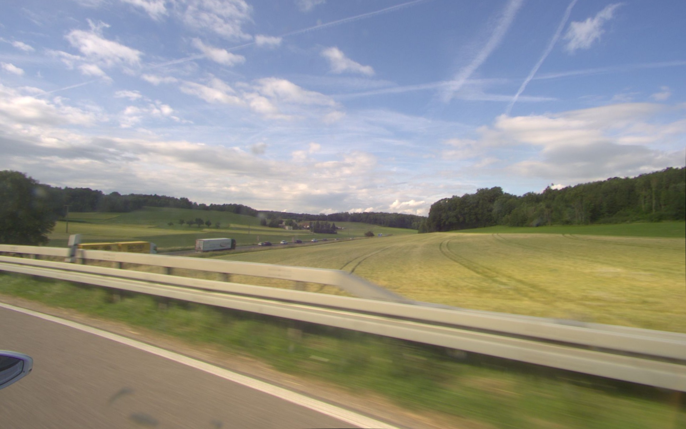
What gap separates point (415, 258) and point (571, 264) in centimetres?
2136

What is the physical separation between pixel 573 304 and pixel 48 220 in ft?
182

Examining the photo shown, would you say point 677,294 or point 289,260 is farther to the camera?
point 289,260

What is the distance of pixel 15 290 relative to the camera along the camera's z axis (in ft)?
23.6

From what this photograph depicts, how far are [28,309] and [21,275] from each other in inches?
136

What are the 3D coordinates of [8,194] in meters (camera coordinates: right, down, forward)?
(-41.56, -3.15, 43.50)

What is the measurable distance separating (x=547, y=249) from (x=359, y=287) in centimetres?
4693

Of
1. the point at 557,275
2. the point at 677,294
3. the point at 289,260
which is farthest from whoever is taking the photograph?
the point at 289,260

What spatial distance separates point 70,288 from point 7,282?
2585mm

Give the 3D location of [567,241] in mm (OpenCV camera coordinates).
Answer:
(49784, 4369, 77902)

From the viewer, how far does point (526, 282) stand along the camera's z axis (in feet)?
92.5

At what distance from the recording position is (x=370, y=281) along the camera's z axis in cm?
3258

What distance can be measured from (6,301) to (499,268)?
39.2 m

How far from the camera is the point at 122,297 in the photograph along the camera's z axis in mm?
6204

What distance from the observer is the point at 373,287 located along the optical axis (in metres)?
29.7

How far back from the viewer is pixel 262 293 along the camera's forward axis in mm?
26983

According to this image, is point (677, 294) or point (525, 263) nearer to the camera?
point (677, 294)

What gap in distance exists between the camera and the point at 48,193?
153 feet

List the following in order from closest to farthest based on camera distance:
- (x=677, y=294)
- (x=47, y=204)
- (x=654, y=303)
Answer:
1. (x=654, y=303)
2. (x=677, y=294)
3. (x=47, y=204)

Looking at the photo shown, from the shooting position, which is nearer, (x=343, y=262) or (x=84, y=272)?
(x=84, y=272)

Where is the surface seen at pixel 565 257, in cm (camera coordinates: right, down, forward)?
(2987, 475, 4723)

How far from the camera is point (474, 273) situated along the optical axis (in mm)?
34816

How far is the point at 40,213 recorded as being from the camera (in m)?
42.7
